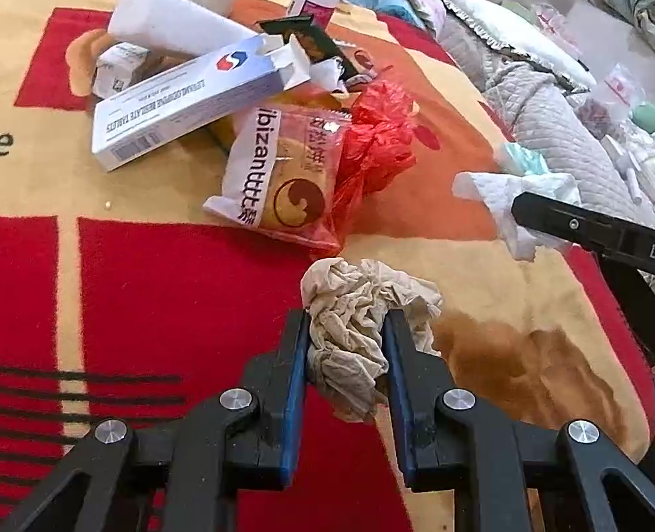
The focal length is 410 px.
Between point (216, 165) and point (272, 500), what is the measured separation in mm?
187

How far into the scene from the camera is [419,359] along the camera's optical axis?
9.5 centimetres

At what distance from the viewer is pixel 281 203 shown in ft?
0.69

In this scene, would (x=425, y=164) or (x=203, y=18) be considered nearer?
(x=203, y=18)

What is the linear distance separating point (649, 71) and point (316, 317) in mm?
2012

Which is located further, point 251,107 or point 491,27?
point 491,27

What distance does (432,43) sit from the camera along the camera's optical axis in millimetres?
589

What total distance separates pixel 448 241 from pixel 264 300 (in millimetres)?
153

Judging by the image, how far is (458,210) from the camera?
1.052 feet

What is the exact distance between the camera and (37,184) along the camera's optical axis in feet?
0.58

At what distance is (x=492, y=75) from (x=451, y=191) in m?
1.19

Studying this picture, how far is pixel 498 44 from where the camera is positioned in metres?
1.28

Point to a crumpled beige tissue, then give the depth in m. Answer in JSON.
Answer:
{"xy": [358, 323], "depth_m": 0.111}

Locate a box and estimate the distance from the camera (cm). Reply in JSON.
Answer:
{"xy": [191, 109], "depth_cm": 19.2}

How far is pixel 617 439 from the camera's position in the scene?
240 mm

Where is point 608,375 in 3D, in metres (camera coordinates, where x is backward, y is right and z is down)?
(-0.280, 0.233, 0.099)

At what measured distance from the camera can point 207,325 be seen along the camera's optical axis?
0.598 feet

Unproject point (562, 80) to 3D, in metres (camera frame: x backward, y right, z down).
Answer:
(-1.375, 0.972, -0.748)

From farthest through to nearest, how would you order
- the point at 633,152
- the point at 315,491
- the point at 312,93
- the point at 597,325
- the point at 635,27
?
the point at 635,27, the point at 633,152, the point at 597,325, the point at 312,93, the point at 315,491
